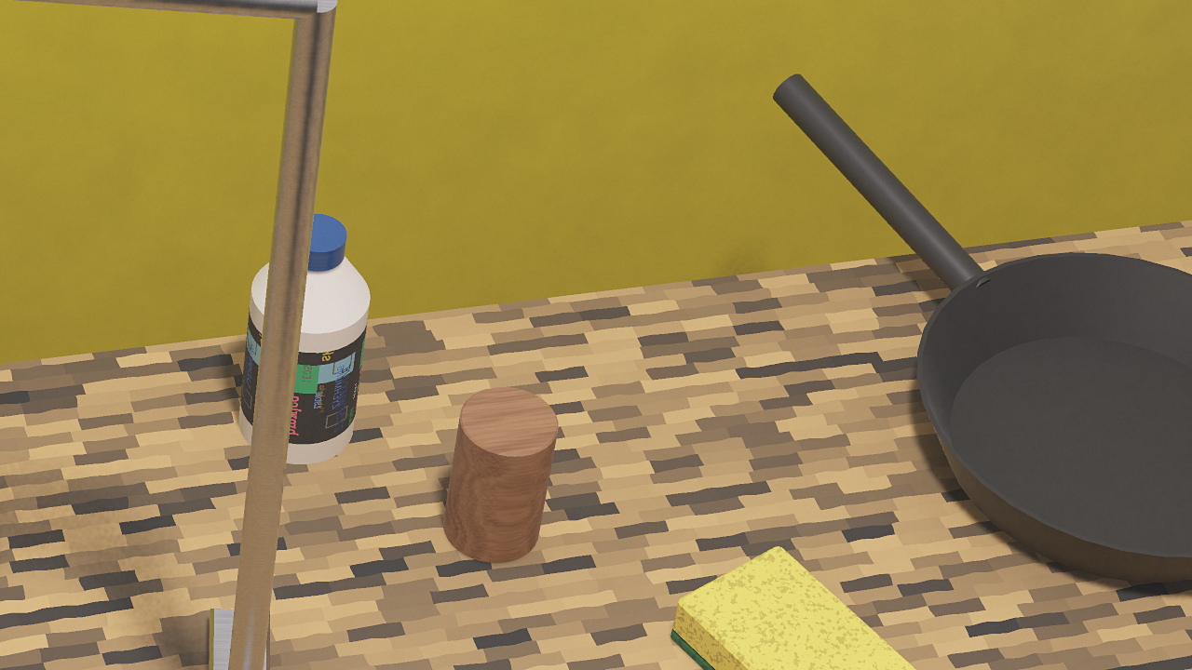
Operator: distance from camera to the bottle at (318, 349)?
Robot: Around 1.79 metres.
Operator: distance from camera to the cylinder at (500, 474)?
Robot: Around 1.77 metres.
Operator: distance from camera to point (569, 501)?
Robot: Around 1.86 metres.
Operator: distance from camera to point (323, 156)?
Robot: Around 2.18 metres.
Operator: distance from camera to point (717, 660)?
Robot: Around 1.77 metres.
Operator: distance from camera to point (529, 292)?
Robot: Around 2.33 metres.
